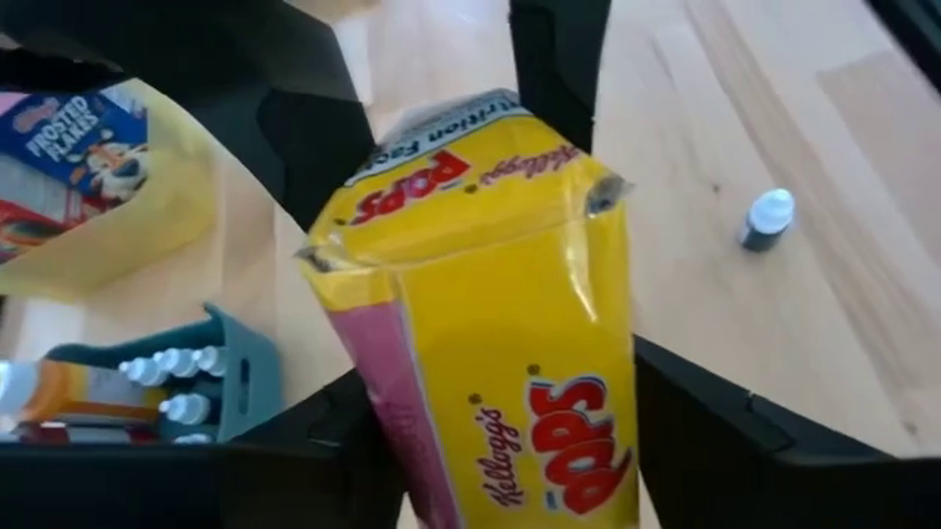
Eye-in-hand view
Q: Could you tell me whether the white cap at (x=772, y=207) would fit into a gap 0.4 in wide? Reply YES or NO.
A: NO
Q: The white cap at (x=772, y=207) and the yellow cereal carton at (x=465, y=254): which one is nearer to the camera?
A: The closer one is the yellow cereal carton.
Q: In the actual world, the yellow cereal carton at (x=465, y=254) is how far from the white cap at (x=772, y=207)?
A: The distance is about 8.7 in.
